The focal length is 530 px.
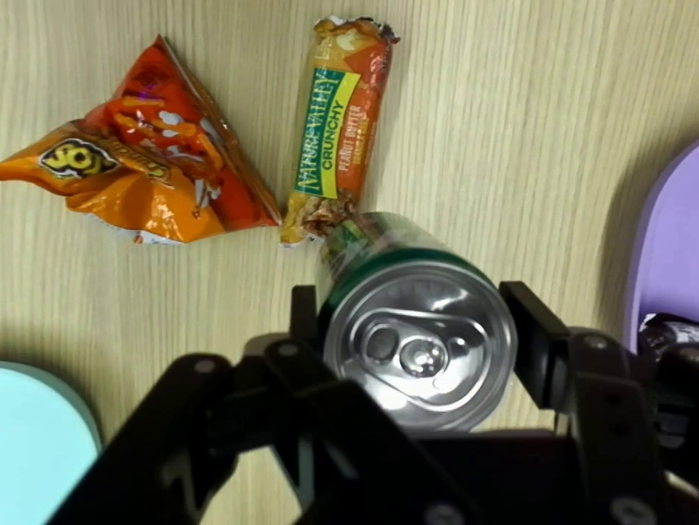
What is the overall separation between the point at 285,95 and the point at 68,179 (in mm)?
126

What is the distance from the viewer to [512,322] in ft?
0.490

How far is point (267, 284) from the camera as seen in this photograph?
0.331m

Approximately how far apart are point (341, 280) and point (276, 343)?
3.4 cm

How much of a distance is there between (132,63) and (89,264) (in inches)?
4.83

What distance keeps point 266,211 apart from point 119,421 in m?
0.183

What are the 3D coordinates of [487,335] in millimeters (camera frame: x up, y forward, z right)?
(-20, 148, 37)

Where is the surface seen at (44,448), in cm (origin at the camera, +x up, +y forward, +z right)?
(-12.7, 35.0, -20.8)

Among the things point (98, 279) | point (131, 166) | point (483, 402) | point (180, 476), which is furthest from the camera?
point (98, 279)

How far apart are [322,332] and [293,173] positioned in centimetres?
16.5

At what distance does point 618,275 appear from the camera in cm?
34.4

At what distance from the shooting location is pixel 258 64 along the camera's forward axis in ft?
0.975

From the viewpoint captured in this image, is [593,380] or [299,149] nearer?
[593,380]

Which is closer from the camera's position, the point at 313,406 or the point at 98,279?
the point at 313,406

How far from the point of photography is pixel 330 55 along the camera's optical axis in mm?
277

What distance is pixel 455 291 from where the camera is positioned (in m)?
0.147

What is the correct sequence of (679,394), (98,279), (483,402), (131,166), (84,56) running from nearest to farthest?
(679,394), (483,402), (131,166), (84,56), (98,279)

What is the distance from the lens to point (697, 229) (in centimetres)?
33.8

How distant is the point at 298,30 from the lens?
0.966 ft

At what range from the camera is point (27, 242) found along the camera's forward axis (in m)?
0.314

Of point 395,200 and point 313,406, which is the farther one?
point 395,200

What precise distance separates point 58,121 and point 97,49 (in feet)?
0.153

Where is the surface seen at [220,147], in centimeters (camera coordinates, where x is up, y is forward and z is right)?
(6.0, 27.3, -6.7)
